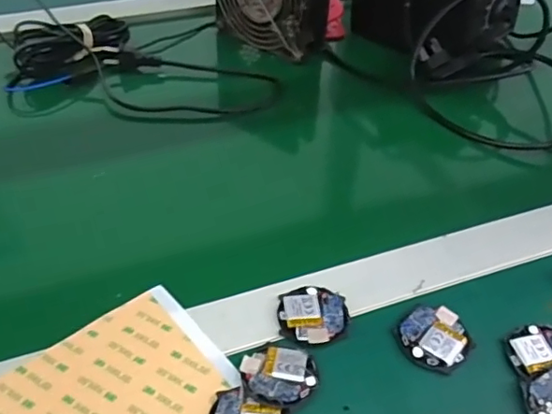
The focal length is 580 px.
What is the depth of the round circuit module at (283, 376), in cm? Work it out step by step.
Edges: (241, 376), (318, 376)
True span ≈ 4.4 cm
Span in the image = 318 - 241 = 77 px
Distance from the camera = focal length * true span / span in the image = 580 * 4.4 / 77 = 33.1 cm
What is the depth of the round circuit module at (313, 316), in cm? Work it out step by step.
Edges: (276, 316), (349, 316)
True span ≈ 4.5 cm
Span in the image = 349 - 276 = 73 px
Distance from the camera = focal length * true span / span in the image = 580 * 4.5 / 73 = 35.8 cm
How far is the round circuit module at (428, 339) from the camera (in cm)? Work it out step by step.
Edges: (396, 339), (470, 339)
True span ≈ 4.6 cm
Span in the image = 470 - 396 = 74 px
Distance from the camera = focal length * true span / span in the image = 580 * 4.6 / 74 = 36.1 cm
